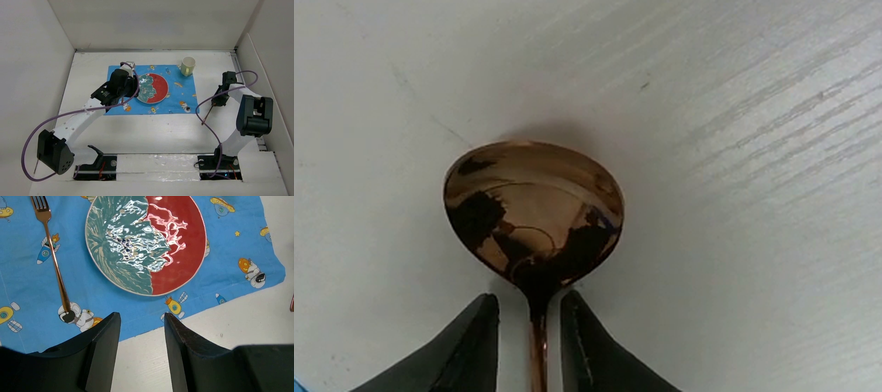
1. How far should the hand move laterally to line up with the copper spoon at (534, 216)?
Right by 0.2 centimeters
